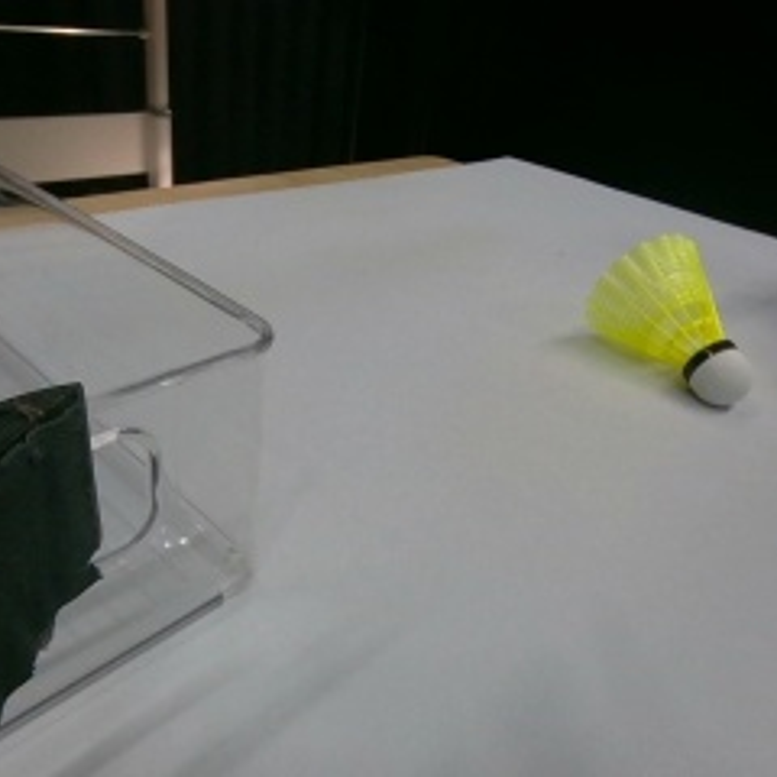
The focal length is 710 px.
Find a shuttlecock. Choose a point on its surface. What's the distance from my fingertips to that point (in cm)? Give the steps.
Where the fingertips would meet: pixel (435, 435), depth ≈ 11.4 cm
Shuttlecock: pixel (671, 312), depth ≈ 33.4 cm
Ahead = object depth − fingertip depth = 33.4 − 11.4 = 22.0 cm
Right of the fingertips ≈ 13.1 cm
Down from the fingertips ≈ -4.4 cm
Total distance = √(ahead² + right² + down²) = √(22.0² + 13.1² + (-4.4)²) = 26.0 cm
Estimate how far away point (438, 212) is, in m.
0.536
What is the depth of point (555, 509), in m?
0.249
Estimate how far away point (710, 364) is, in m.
0.317
